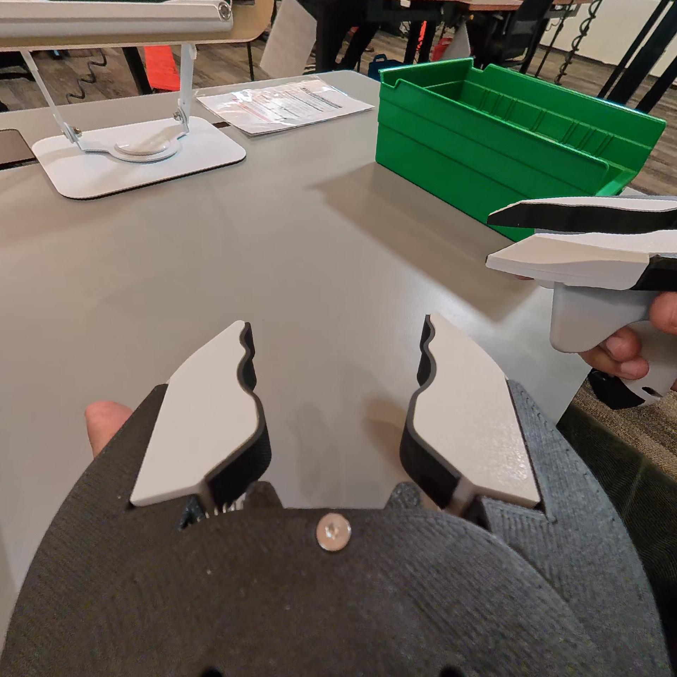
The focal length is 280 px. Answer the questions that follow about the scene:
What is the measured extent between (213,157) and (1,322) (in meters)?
0.30

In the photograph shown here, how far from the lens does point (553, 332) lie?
148mm

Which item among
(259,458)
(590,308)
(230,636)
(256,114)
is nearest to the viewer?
(230,636)

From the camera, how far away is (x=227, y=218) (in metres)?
0.32

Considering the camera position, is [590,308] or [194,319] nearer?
[590,308]

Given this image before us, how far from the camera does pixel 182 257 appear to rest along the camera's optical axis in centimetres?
27.6

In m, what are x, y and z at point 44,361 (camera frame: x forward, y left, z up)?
(0.202, 0.208, -0.017)

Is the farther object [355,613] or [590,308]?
[590,308]

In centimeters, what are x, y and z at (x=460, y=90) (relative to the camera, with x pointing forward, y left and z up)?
(45.9, -19.7, 40.1)

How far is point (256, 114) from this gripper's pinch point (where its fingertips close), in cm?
53.4

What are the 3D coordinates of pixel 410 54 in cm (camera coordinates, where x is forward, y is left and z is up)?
(250.0, -63.8, 250.0)

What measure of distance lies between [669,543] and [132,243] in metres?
0.56

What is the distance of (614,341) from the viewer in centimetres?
16.1

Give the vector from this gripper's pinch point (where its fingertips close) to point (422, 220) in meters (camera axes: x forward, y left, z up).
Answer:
(0.209, -0.106, 0.137)

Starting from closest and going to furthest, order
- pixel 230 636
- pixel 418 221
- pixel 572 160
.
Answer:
pixel 230 636 → pixel 572 160 → pixel 418 221

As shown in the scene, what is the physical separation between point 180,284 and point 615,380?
1.113ft

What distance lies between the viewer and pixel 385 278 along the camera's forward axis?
0.29m

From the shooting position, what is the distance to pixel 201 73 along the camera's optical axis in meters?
2.71

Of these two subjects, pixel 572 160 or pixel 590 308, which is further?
pixel 572 160

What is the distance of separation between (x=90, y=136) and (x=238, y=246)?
30.4 cm

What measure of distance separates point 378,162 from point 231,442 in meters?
0.47

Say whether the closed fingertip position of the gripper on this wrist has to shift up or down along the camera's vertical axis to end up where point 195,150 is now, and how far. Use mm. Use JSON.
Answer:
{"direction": "up", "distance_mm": 250}

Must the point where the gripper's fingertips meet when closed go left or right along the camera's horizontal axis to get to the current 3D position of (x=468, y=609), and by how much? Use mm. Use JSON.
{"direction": "right", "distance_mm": 20}

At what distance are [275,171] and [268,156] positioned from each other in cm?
4.4

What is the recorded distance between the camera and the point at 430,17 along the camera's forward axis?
2.00m

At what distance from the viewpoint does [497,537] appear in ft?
0.17

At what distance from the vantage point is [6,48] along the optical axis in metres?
0.22
